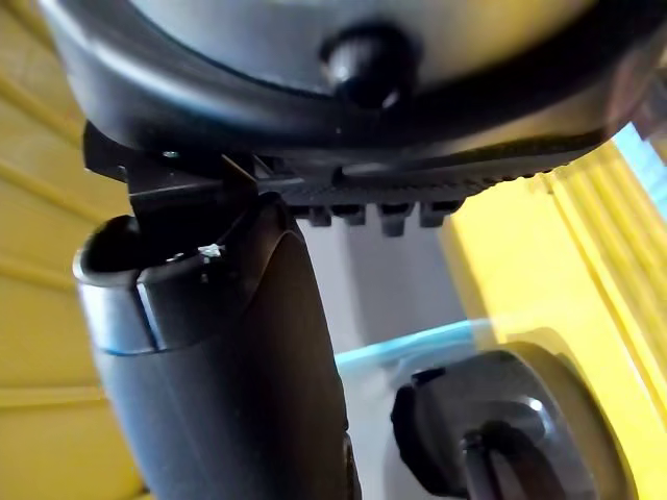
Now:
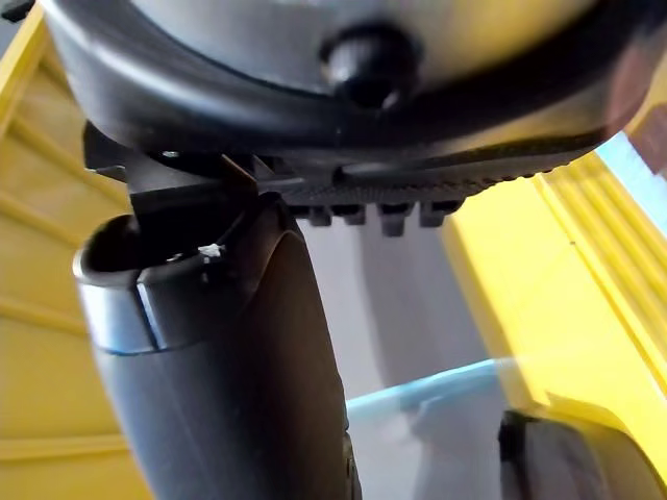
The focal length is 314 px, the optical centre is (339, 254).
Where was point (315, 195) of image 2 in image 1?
on the gripper
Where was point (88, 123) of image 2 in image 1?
on the gripper
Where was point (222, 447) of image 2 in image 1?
on the gripper
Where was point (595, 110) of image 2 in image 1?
on the gripper
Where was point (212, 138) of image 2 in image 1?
on the gripper
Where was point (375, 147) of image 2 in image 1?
on the gripper
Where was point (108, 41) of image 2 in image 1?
on the gripper
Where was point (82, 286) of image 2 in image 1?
on the gripper
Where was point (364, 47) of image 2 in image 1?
on the gripper
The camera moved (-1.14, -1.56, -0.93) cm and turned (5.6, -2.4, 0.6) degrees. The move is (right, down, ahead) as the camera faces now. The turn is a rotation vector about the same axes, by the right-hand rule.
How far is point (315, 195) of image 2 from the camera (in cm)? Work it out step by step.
Match in image 1: it moves with the camera, so can't triangulate
Depth ≈ 8.5 cm
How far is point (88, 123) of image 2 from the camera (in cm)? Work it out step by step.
Match in image 1: it moves with the camera, so can't triangulate
Depth ≈ 8.0 cm
